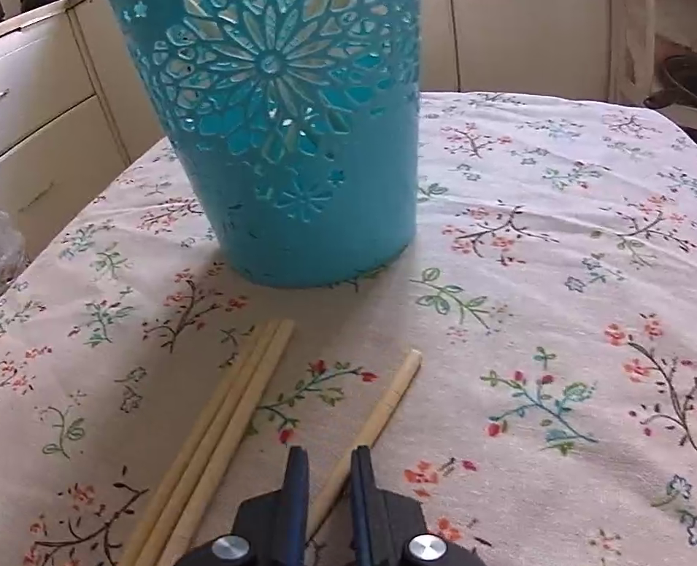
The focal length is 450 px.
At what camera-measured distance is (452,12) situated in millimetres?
882

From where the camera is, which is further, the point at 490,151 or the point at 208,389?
the point at 490,151

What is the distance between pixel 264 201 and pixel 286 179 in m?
0.013

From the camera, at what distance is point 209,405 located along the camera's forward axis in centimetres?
14.8

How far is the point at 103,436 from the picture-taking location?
0.144 metres

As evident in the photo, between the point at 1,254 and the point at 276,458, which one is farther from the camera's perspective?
the point at 1,254

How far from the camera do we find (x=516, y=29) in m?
0.858

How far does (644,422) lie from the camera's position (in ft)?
0.381

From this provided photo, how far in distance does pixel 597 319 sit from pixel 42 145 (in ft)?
4.648

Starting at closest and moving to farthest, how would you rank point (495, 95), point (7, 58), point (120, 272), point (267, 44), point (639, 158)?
point (267, 44) → point (120, 272) → point (639, 158) → point (495, 95) → point (7, 58)

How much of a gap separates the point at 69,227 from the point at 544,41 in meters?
1.006

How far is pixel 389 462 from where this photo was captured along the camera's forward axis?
0.124m

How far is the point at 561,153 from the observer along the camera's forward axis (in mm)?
273

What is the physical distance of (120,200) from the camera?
316 mm

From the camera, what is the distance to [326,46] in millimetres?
130

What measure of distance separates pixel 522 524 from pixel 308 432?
2.82 inches

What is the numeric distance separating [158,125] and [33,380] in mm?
1332

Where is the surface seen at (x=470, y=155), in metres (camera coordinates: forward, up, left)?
(0.279, 0.085, -0.079)

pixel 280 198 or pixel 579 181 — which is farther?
pixel 579 181

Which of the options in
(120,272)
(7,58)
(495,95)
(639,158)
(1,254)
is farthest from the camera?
(7,58)

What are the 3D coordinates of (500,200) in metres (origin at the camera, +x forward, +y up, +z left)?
(0.232, 0.046, -0.082)

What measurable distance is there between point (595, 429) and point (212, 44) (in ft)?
0.555

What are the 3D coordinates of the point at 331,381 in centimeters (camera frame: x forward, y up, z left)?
(15.2, -3.4, 0.6)
